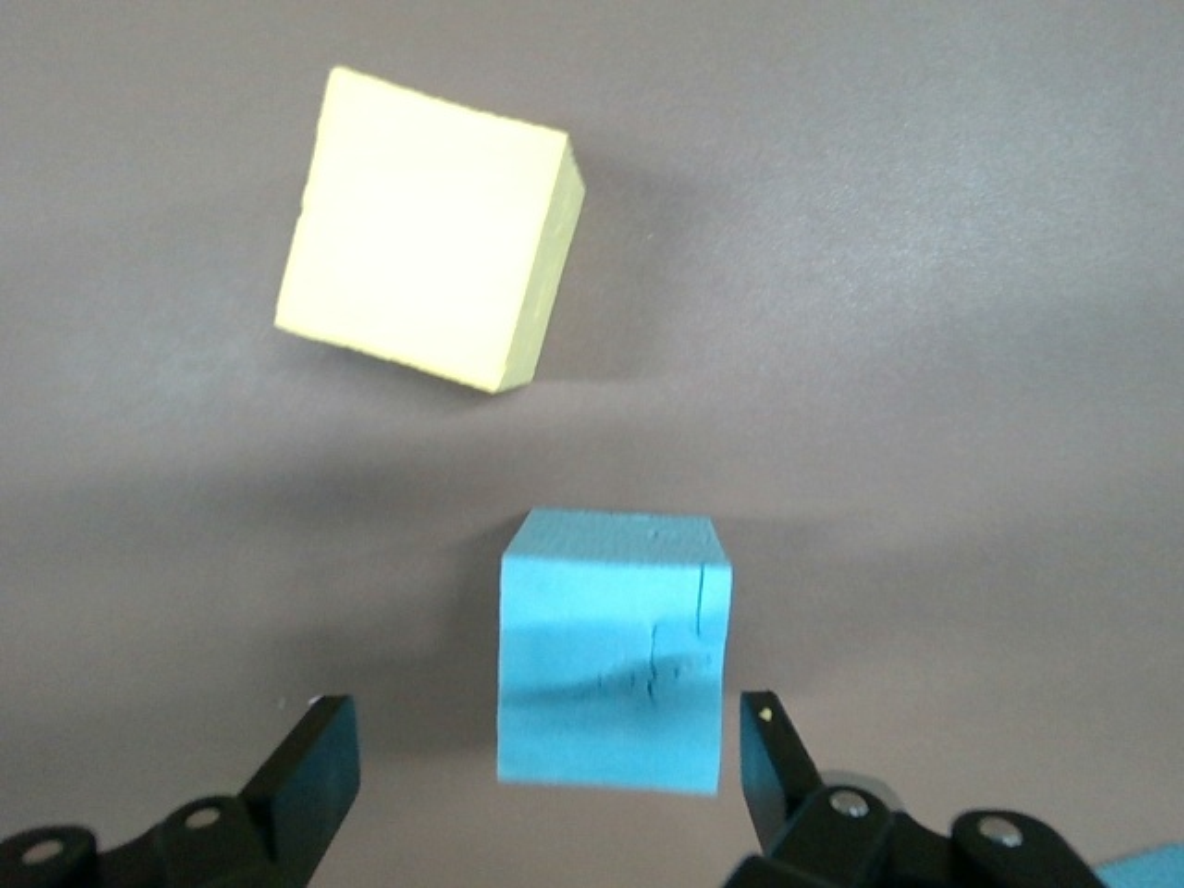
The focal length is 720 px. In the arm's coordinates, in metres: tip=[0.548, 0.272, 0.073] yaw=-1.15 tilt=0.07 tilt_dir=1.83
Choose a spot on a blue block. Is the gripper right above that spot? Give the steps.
Blue block: pixel (615, 648)
Going straight down, the gripper lands at: (559, 669)
Error right in the picture ≈ 0.015 m
Error up in the picture ≈ 0.006 m
Picture right, in the arm's axes = (cos(yaw), sin(yaw)) = (cos(-1.15), sin(-1.15)) = (0.408, -0.913)
Picture up, in the arm's axes = (-sin(yaw), cos(yaw)) = (0.913, 0.408)
Move = error right × picture right + error up × picture up = 0.015 × (0.408, -0.913) + 0.006 × (0.913, 0.408) = (0.012, -0.011) m
New position = tip + move = (0.548, 0.272) + (0.012, -0.011) = (0.560, 0.261) m
Length of the move = √(0.012² + (-0.011)²) = 0.016 m
Lined up (within 0.02 m)? 0.016 < 0.02, so yes
